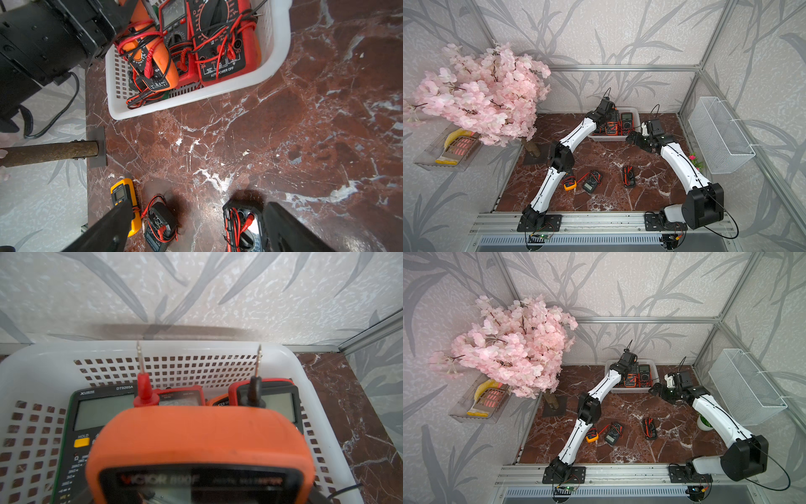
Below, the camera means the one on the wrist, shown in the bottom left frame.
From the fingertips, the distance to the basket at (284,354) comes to twenty centimetres.
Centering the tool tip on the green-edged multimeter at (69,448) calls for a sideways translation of thirteen centimetres left.
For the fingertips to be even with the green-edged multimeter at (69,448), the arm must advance four centimetres.
